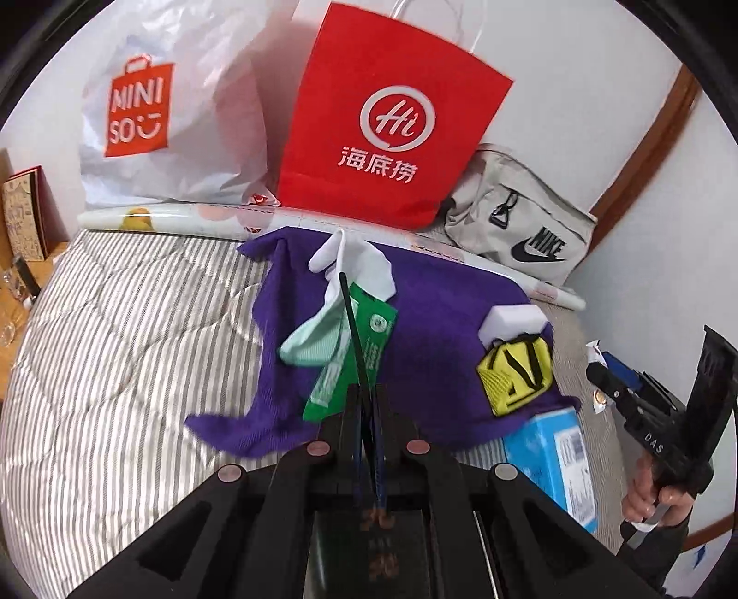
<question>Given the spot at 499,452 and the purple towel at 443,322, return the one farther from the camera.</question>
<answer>The purple towel at 443,322 lies farther out.</answer>
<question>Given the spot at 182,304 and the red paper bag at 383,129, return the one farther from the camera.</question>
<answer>The red paper bag at 383,129 lies farther out.</answer>
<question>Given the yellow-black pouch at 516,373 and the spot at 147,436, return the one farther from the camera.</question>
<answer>The yellow-black pouch at 516,373 lies farther out.</answer>
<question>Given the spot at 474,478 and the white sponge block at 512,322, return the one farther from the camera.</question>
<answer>The white sponge block at 512,322 lies farther out.</answer>
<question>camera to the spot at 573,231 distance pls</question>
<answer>Approximately 39.9 centimeters.</answer>
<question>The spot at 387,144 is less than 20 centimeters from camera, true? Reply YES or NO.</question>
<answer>NO</answer>
